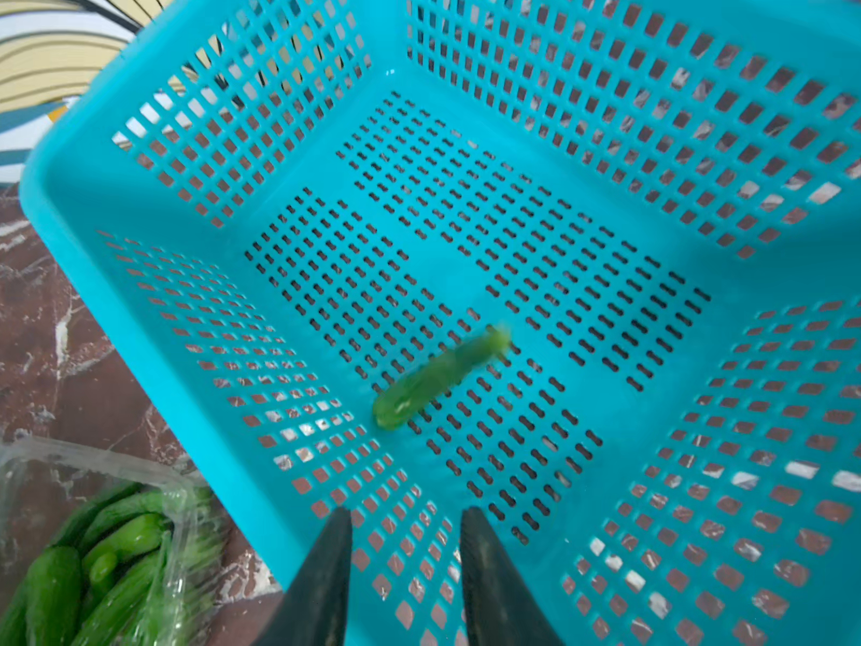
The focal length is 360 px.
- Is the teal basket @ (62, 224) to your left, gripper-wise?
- yes
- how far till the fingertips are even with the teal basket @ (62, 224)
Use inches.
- 4.1 inches
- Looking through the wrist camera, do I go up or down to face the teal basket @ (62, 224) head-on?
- up
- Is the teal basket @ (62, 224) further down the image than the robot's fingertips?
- no
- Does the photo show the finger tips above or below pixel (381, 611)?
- above
